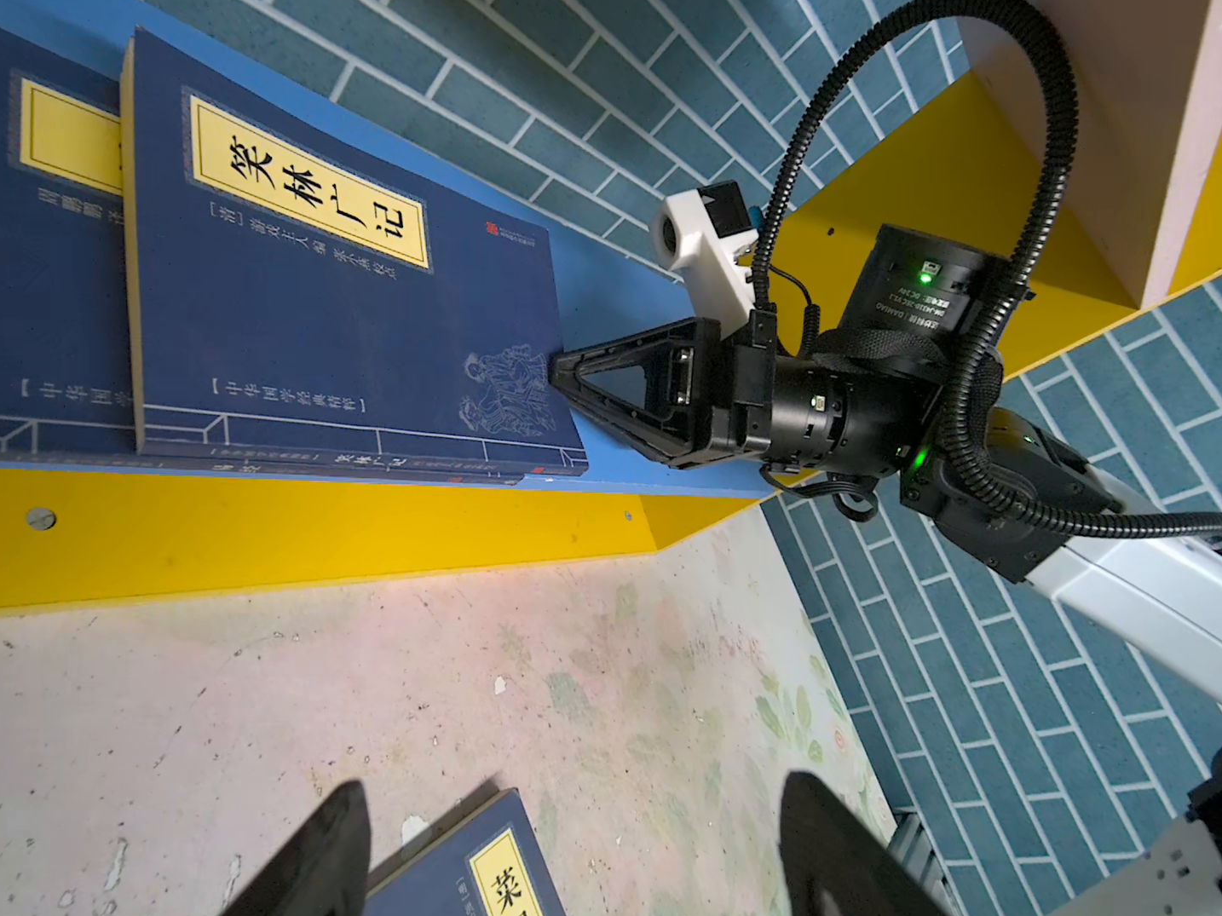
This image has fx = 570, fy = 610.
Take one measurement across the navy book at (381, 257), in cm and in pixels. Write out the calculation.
Actual span ≈ 18.9 cm
Edges: (126, 241), (551, 268)
Apparent span = √((551 - 126)² + (268 - 241)²) = 426 px
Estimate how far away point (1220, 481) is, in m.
0.577
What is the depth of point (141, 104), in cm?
18.2
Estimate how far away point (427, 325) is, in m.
0.241
